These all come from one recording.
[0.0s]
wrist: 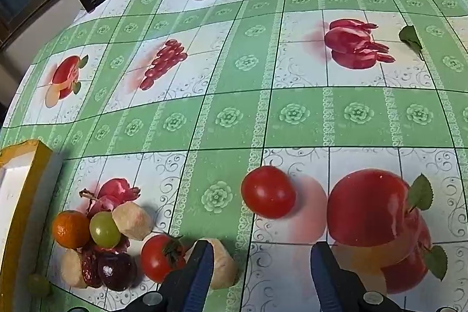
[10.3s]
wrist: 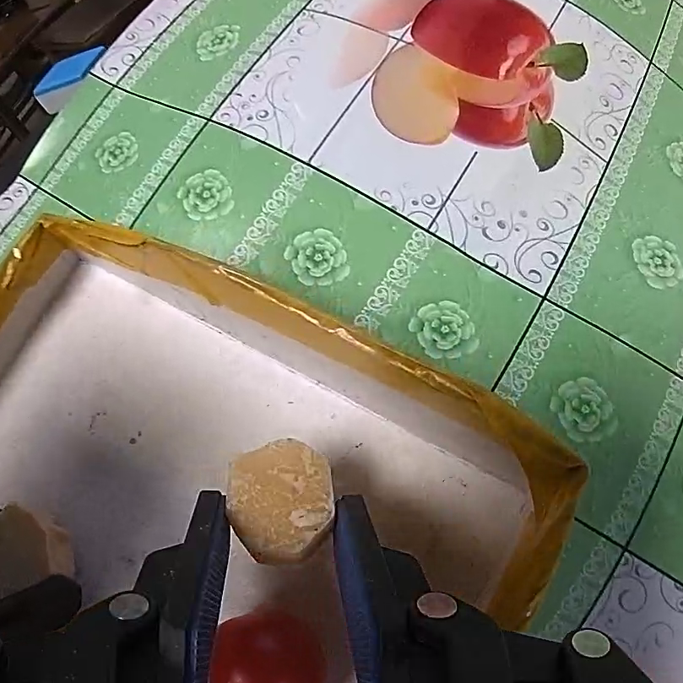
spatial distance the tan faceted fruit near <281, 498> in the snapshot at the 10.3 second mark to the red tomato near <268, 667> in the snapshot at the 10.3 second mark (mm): 41
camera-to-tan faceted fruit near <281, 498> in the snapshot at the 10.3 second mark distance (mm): 114
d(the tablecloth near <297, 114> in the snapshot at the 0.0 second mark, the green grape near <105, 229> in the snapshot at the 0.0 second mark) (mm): 167
